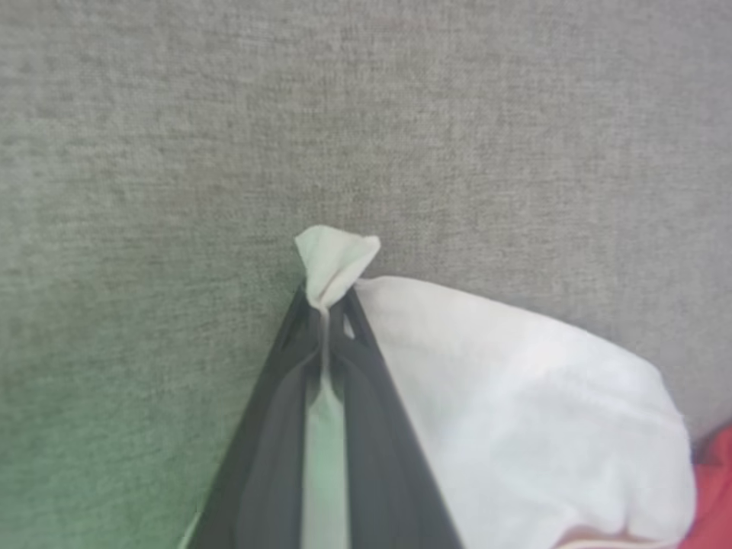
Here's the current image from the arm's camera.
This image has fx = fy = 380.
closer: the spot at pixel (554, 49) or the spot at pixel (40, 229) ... The spot at pixel (40, 229)
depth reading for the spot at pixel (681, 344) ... 15 centimetres
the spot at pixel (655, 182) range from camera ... 12 centimetres
